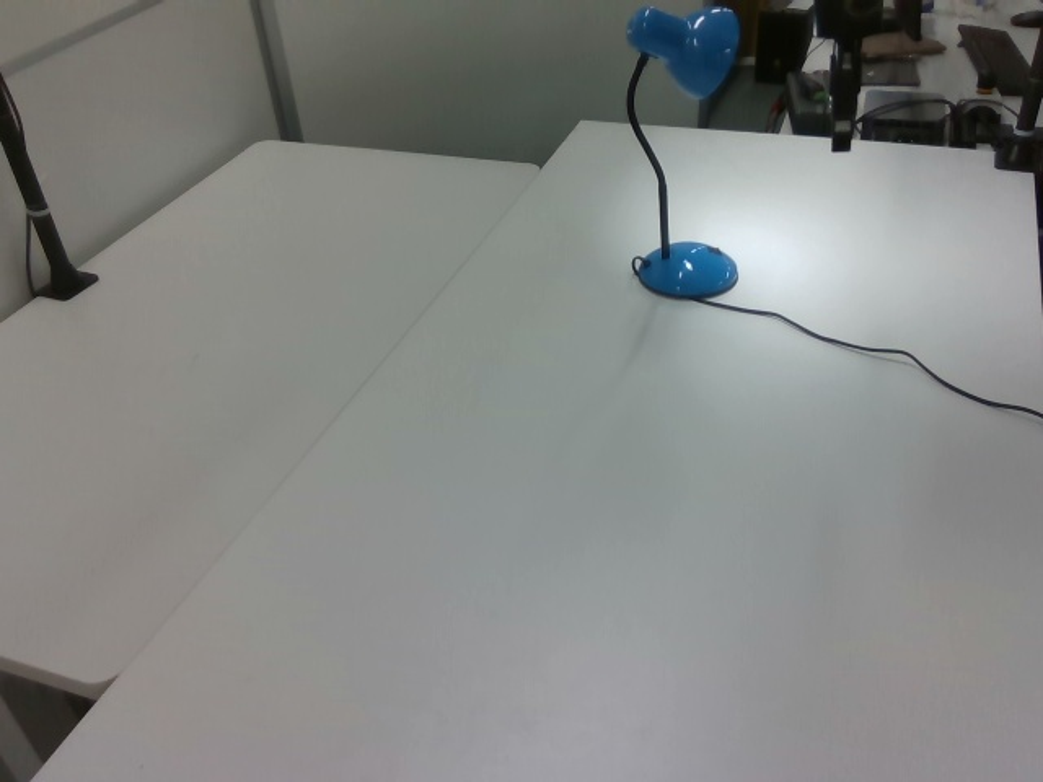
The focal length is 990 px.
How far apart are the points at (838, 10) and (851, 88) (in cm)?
8.6
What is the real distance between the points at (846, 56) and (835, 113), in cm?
6.2
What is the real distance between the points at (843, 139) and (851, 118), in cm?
2.5
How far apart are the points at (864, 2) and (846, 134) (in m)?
0.141
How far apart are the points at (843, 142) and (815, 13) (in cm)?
14.6
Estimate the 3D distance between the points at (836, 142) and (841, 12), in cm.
14.1
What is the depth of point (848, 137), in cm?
113.8
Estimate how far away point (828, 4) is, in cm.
109.2
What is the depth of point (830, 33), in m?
1.101
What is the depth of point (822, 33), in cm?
110.9
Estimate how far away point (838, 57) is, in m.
1.102
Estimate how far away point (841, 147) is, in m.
1.145
